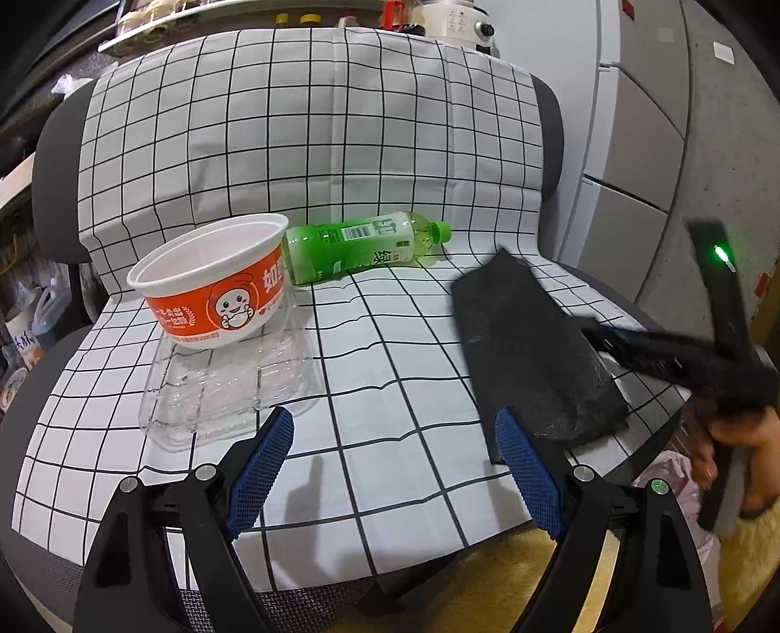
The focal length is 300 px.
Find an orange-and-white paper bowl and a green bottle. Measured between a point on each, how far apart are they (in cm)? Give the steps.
Orange-and-white paper bowl: pixel (212, 284), depth: about 16.5 cm
Green bottle: pixel (323, 251), depth: about 30.5 cm
Offset across the image: about 6.9 cm
Depth offset = 30.5 - 16.5 = 14.0 cm
Straight-line distance = sqrt(offset across the image^2 + depth offset^2) = sqrt(6.9^2 + 14.0^2) = 15.6 cm
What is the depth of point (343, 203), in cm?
34.8
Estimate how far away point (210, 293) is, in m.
0.167
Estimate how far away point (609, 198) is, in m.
0.448
